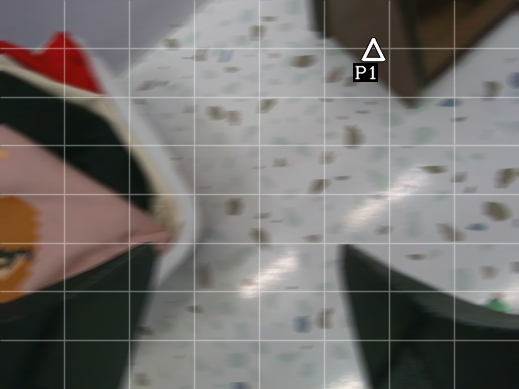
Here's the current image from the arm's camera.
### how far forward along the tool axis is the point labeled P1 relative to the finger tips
approx. 19.9 cm

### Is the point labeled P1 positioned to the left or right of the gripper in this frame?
right

